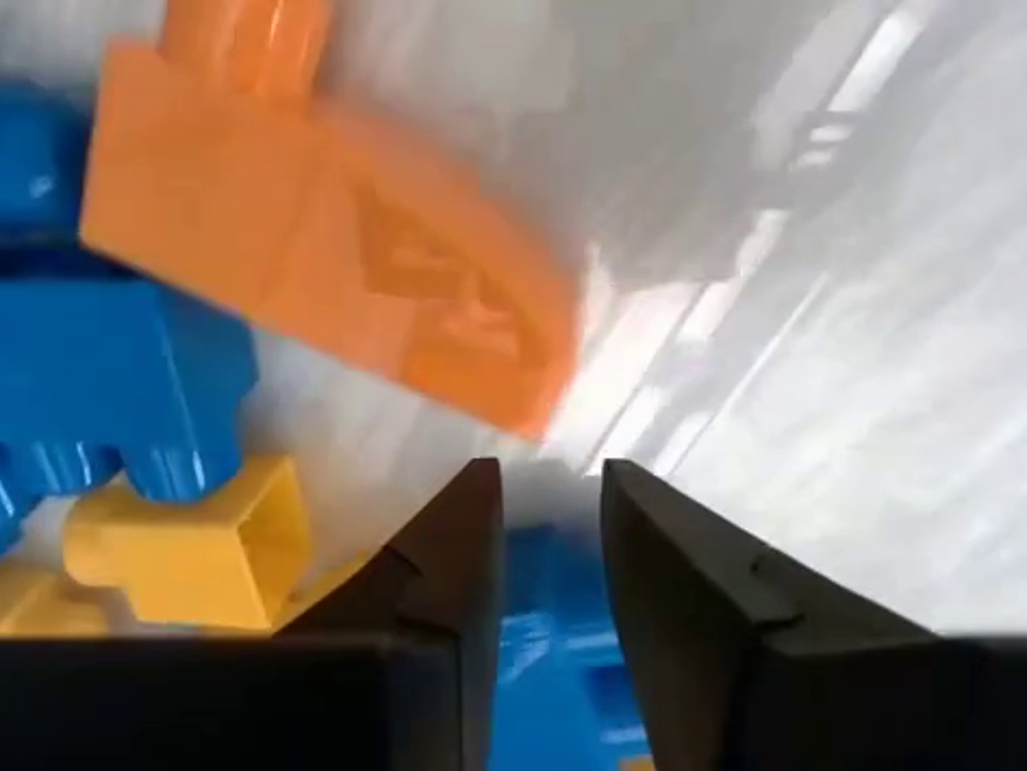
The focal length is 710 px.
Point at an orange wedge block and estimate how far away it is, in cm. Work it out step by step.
Position in the image: (331, 231)
Endpoints: (103, 70), (578, 289)
Span in the image = √((578 − 103)² + (289 − 70)²) = 523 px
True span ≈ 9.7 cm
Depth = focal length × true span ÷ span in the image = 710 × 9.7 ÷ 523 = 13.2 cm
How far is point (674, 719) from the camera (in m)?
0.076
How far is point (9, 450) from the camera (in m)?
0.166
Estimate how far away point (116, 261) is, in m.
0.142
